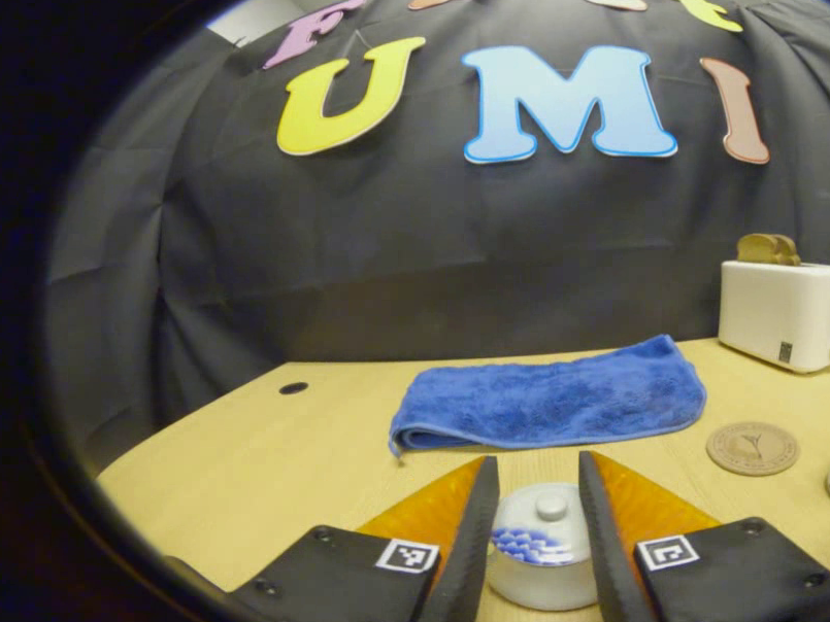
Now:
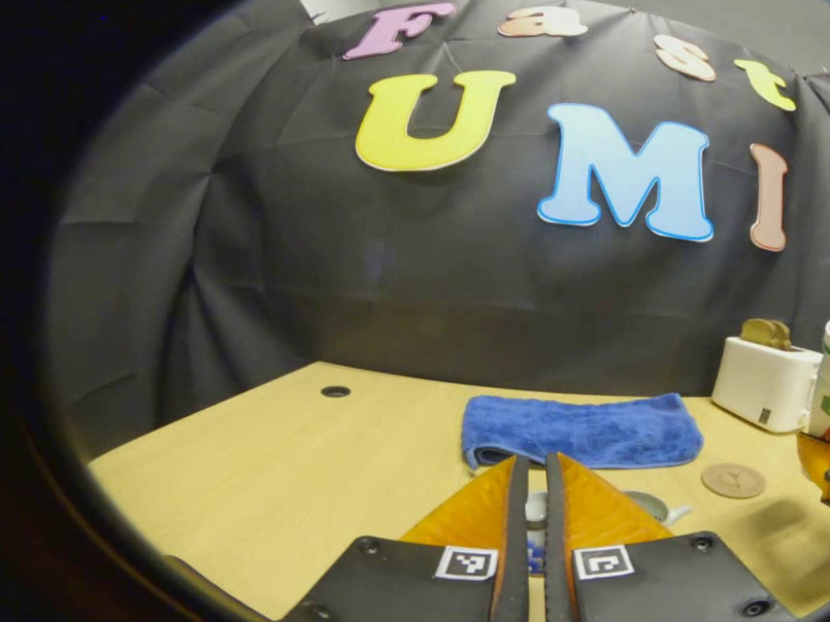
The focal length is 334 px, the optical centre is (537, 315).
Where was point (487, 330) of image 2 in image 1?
[437, 295]
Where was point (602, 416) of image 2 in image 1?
[568, 375]
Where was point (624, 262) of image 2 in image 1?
[576, 191]
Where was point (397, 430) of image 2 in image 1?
[338, 420]
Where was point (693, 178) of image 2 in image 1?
[639, 93]
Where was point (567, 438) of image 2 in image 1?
[518, 407]
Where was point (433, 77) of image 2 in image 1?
[345, 60]
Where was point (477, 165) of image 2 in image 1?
[397, 127]
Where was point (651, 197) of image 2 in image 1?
[593, 117]
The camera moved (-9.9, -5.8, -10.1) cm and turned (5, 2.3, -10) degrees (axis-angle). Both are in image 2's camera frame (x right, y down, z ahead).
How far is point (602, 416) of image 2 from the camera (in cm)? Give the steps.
Same point in image 1: (568, 375)
Lens distortion: too large to triangulate
Depth by eye ≈ 51.0 cm
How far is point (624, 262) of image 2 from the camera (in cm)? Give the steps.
Same point in image 1: (576, 191)
Lens distortion: too large to triangulate
Depth by eye ≈ 68.2 cm
